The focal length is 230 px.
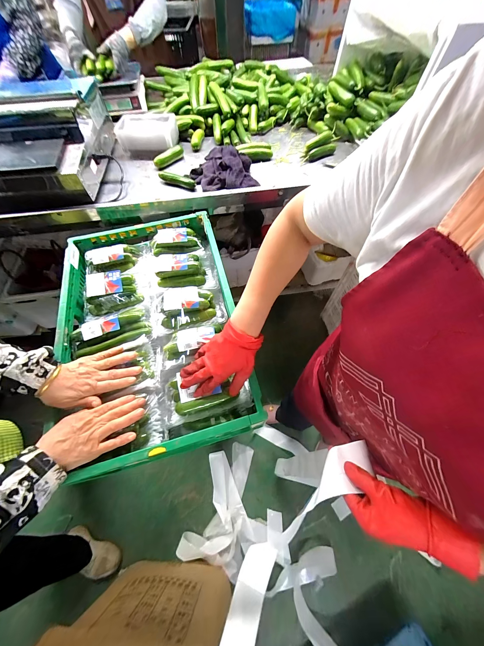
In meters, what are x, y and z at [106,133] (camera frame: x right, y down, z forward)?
(-0.505, -0.703, 0.845)

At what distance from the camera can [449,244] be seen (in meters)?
0.164

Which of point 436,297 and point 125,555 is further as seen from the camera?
point 125,555

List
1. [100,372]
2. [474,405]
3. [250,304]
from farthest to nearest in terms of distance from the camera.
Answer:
[100,372] > [250,304] > [474,405]

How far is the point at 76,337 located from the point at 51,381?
0.419ft

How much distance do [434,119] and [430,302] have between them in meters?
0.132

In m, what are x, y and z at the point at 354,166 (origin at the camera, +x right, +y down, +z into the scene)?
(0.116, -0.160, 0.234)

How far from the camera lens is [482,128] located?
0.483 ft

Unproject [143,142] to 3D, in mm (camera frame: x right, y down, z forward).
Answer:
(-355, -652, 822)

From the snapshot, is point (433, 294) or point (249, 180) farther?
point (249, 180)

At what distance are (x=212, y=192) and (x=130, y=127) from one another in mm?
439

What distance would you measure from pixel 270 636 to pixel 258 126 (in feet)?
6.304

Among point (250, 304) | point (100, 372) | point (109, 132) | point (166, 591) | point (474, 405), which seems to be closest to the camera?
point (474, 405)

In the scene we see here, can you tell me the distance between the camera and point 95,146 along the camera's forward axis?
796 mm

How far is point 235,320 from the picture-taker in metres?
0.377

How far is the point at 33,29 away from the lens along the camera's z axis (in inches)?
48.68

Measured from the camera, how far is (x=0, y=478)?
31.4 cm

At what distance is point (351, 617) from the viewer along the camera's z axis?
0.873m

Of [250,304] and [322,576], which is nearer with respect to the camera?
[250,304]

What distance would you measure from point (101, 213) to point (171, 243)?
324 mm

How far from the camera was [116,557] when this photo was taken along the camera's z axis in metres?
0.922

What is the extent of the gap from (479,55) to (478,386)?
21.8 centimetres

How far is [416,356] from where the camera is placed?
0.188m
